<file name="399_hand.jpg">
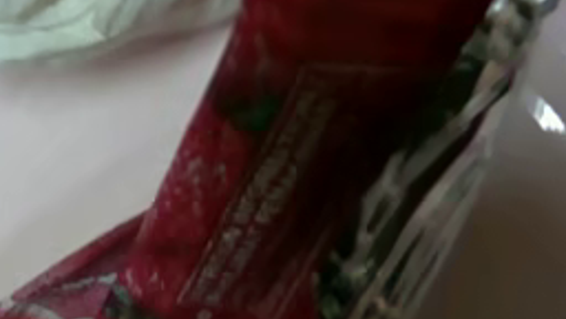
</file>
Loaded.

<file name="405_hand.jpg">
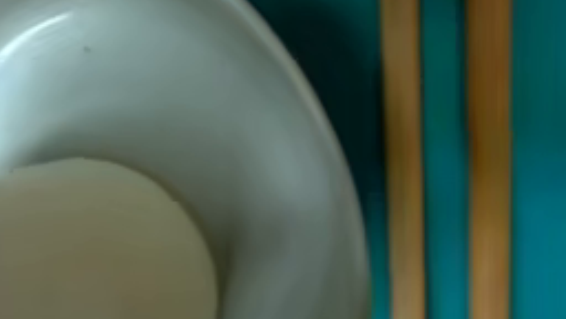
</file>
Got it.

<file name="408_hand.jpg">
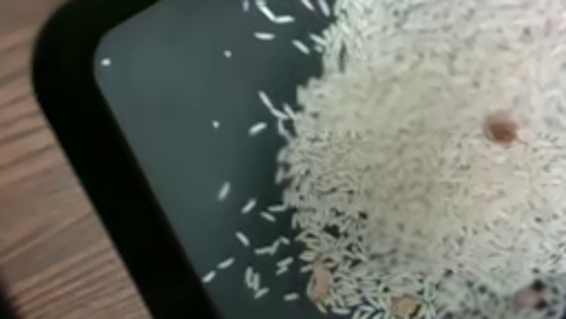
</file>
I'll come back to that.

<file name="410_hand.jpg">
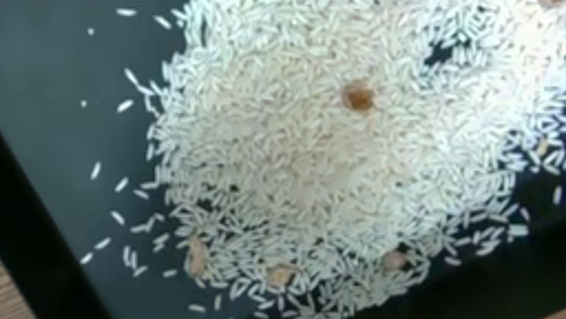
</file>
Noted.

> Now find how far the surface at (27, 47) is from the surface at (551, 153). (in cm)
about 19.3 cm
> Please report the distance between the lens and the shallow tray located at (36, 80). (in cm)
about 25.1 cm
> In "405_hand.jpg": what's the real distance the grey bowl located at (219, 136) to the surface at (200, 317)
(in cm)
about 3.6 cm
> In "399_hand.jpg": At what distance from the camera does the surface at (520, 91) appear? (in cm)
about 9.7 cm
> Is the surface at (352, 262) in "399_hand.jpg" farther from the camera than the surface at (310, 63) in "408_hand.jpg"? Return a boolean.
false
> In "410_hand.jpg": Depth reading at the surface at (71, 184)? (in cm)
about 25.9 cm
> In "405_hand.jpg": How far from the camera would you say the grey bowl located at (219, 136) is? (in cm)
about 14.5 cm
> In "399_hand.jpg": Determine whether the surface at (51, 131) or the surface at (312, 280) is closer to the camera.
the surface at (312, 280)
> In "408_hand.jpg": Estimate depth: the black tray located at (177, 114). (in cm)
about 26.5 cm
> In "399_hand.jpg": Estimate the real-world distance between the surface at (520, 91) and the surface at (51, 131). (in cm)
about 6.5 cm
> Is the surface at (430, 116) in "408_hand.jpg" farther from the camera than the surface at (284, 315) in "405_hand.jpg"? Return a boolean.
true
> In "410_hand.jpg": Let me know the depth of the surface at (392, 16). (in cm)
about 26.5 cm
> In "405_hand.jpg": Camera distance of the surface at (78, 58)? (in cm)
about 15.0 cm
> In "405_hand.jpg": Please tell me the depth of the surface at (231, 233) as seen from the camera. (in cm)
about 14.8 cm
